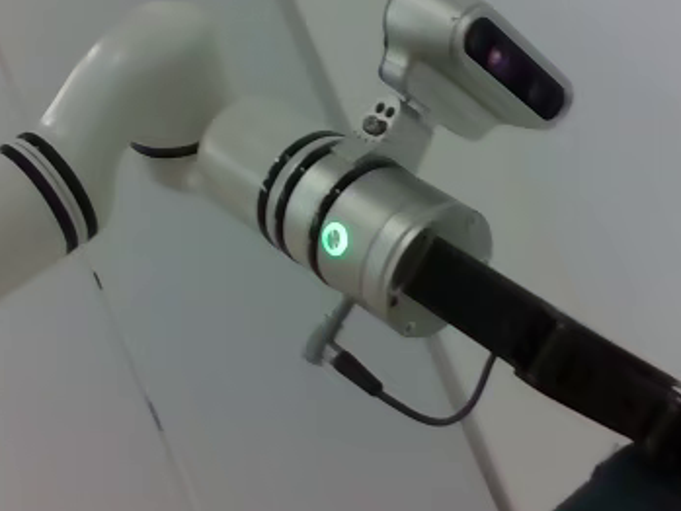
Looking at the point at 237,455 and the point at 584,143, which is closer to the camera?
the point at 584,143

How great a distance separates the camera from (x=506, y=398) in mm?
1479

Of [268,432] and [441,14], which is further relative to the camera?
[268,432]

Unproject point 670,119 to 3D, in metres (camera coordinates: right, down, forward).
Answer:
(0.237, -0.098, 0.853)

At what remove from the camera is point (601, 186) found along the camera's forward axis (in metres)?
0.982

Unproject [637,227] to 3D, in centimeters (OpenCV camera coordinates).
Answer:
(23.9, -2.3, 95.8)

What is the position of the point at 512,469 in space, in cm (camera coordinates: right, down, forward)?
(22.6, 28.1, 157.5)

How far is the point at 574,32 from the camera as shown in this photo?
3.027 ft

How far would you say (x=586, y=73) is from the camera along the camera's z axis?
93.1cm

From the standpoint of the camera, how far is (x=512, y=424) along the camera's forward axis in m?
1.504

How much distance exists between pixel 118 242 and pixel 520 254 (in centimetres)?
62.4

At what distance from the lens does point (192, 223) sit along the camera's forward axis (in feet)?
5.257

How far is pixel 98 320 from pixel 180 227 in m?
0.166

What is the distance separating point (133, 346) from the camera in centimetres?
158.3

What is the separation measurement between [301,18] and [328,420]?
0.543 meters

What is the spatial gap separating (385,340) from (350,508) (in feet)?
0.754

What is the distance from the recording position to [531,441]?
146.2cm

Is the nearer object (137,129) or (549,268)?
(137,129)

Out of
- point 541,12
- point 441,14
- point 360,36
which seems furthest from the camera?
point 360,36

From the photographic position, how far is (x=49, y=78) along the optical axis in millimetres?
1592

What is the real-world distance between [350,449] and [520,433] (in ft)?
0.811

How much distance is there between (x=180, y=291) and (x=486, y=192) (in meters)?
0.545

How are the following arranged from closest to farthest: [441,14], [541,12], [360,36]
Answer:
[441,14], [541,12], [360,36]
